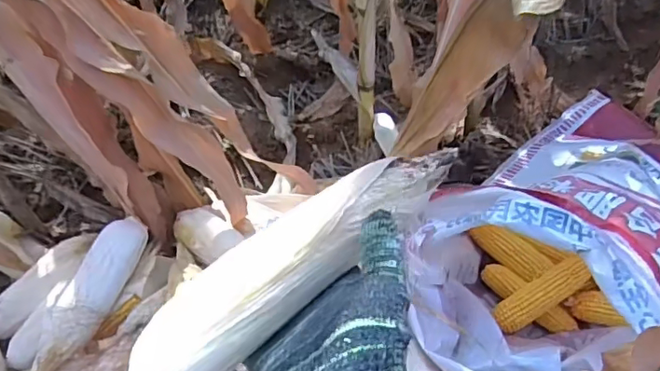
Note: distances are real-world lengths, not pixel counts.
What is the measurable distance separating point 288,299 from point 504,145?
958 millimetres

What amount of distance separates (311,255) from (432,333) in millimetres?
485

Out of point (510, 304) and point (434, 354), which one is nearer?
point (434, 354)

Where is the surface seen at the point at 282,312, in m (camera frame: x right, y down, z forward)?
(-0.028, 0.080, 0.346)

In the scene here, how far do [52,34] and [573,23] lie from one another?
125.0 cm

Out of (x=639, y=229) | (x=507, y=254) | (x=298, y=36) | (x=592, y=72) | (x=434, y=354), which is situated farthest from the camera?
(x=298, y=36)

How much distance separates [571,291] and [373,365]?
678mm

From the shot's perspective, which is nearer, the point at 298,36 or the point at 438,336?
the point at 438,336

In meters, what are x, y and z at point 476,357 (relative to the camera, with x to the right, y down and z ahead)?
(0.213, 0.248, 0.771)

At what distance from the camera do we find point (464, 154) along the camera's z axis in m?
1.152

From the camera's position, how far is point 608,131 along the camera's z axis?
1219mm

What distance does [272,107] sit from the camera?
4.139 ft

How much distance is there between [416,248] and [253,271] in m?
0.459

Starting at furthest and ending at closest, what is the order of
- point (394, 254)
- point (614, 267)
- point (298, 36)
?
point (298, 36)
point (614, 267)
point (394, 254)

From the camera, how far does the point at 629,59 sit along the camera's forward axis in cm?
136.1

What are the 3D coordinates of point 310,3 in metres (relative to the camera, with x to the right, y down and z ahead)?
(-0.043, -0.491, 1.590)

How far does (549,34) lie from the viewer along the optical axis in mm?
1354

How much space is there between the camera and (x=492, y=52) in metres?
0.402

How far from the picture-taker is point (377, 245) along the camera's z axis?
1.097 feet

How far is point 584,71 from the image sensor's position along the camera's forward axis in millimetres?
1349

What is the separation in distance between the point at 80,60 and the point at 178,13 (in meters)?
0.765

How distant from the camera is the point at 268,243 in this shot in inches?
14.16

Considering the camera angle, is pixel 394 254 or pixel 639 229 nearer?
pixel 394 254
